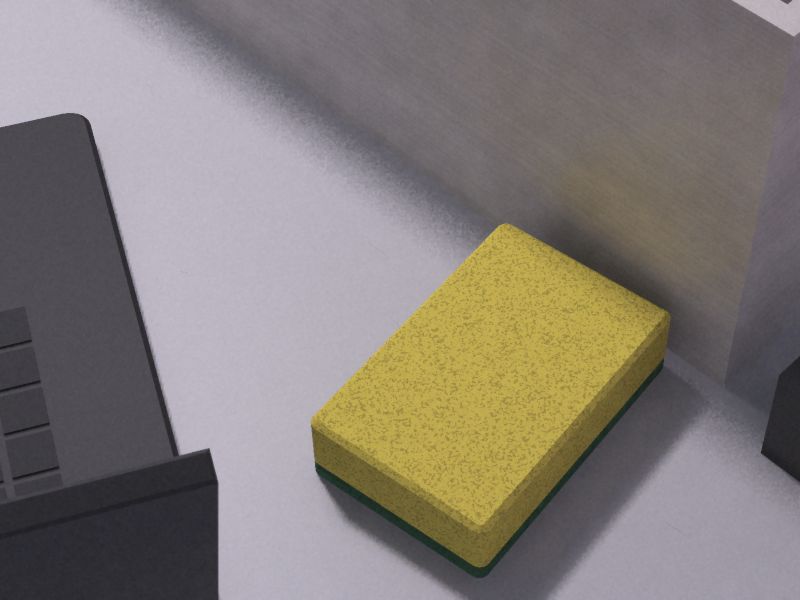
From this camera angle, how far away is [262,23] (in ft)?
2.443

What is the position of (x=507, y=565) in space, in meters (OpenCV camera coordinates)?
(0.036, 0.089, 0.609)

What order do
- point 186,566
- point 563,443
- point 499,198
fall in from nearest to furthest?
point 186,566, point 563,443, point 499,198

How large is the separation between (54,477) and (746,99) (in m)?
0.261

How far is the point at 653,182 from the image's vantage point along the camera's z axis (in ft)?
2.007

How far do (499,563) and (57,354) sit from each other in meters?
0.176

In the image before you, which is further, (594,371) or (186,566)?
(594,371)

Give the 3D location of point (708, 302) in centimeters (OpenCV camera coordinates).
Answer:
(10.6, 0.1, 62.9)

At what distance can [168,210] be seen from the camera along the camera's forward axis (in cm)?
71.2

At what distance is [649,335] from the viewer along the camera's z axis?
63.0cm

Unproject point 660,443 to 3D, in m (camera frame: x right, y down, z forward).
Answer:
(0.091, 0.050, 0.639)

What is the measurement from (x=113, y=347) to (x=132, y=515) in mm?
260

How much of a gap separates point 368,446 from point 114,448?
0.299ft

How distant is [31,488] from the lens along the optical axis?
61.7 cm

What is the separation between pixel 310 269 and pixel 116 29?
6.28 inches

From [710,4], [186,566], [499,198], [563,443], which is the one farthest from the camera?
[499,198]

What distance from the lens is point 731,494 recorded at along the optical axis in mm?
625

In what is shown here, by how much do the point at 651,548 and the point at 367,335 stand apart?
0.436 feet

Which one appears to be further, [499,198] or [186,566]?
[499,198]

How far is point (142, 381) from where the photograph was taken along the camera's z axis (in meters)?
0.645

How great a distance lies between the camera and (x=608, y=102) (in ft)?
1.981

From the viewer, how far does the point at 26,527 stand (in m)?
0.385
